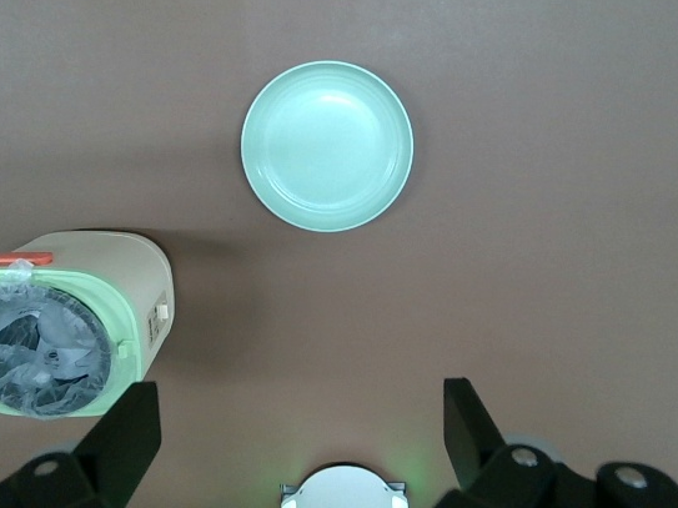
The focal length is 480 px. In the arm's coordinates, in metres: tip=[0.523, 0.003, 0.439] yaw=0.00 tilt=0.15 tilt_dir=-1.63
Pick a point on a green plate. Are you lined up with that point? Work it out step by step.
Green plate: pixel (326, 132)
Going straight down, the gripper lands at: (332, 153)
Error right in the picture ≈ -0.006 m
Error up in the picture ≈ 0.025 m
Picture right, in the arm's axes = (cos(yaw), sin(yaw)) = (cos(0.00), sin(0.00)) = (1.000, 0.000)
Picture up, in the arm's axes = (-sin(yaw), cos(yaw)) = (0.000, 1.000)
Move = error right * picture right + error up * picture up = -0.006 * (1.000, 0.000) + 0.025 * (0.000, 1.000) = (-0.006, 0.025) m
New position = tip + move = (0.523, 0.003) + (-0.006, 0.025) = (0.517, 0.028) m
Distance to move = sqrt((-0.006)^2 + 0.025^2) = 0.026 m
Lined up (within 0.02 m)? 0.026 >= 0.02, so no
